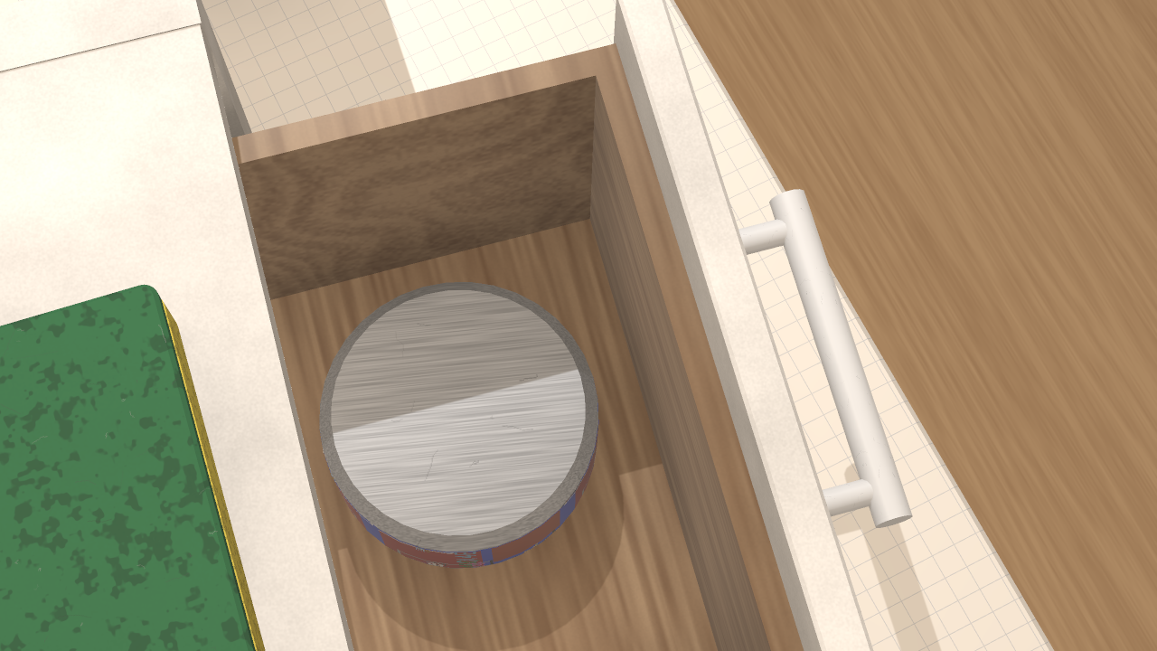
**Question:** What is the depth value of the can at x=460, y=424, in centimeters? Answer in JSON.
**Answer:** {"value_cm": 57.7}

**Question:** In the actual world, the spot at x=754, y=262 is how far from the spot at x=500, y=123, in centimeters? Answer in JSON.
**Answer:** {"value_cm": 14.2}

**Question:** Distance between the can at x=460, y=424 and the spot at x=413, y=53 please
Use centimeters. Answer in JSON.
**Answer:** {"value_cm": 16.2}

**Question:** what is distance between the spot at x=250, y=196 and the spot at x=1111, y=86
Use centimeters. Answer in JSON.
**Answer:** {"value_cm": 120.2}

**Question:** distance from camera to the spot at x=1111, y=86, in centimeters? Answer in JSON.
**Answer:** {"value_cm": 160.4}

